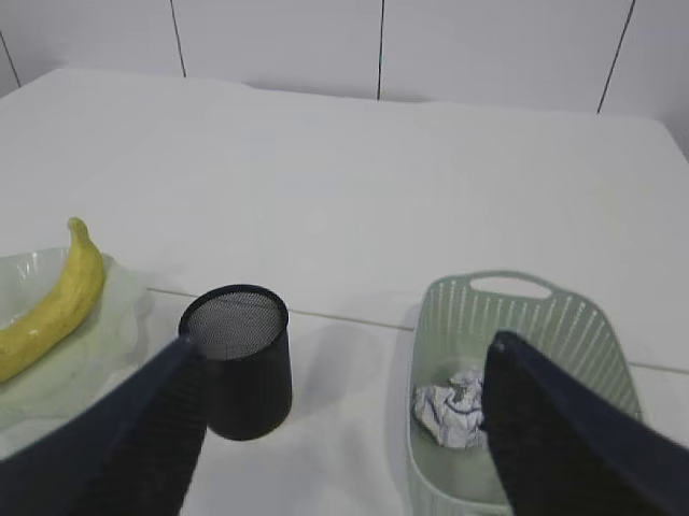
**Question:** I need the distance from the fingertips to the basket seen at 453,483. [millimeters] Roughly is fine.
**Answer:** 342

